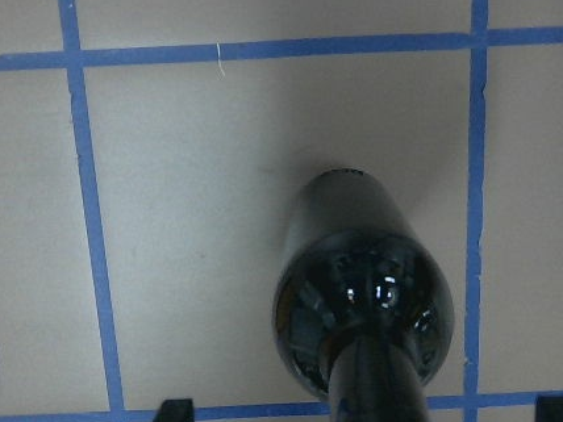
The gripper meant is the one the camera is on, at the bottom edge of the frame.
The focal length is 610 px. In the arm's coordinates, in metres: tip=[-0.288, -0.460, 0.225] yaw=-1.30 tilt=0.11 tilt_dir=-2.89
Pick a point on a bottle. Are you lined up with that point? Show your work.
Bottle: at (365, 314)
Spot straight below the gripper: (361, 416)
Gap right in the image ≈ 0.006 m
Gap up in the image ≈ 0.006 m
Image right, in the arm's axes = (cos(yaw), sin(yaw)) = (cos(-1.30), sin(-1.30)) = (0.267, -0.964)
Image up, in the arm's axes = (-sin(yaw), cos(yaw)) = (0.964, 0.267)
Move = gap right * image right + gap up * image up = 0.006 * (0.267, -0.964) + 0.006 * (0.964, 0.267) = (0.007, -0.004) m
Goal = tip + move = (-0.288, -0.460) + (0.007, -0.004) = (-0.281, -0.464) m
Length of the move = sqrt(0.007^2 + (-0.004)^2) = 0.008 m
Lined up (within 0.02 m)? 0.008 < 0.02, so yes
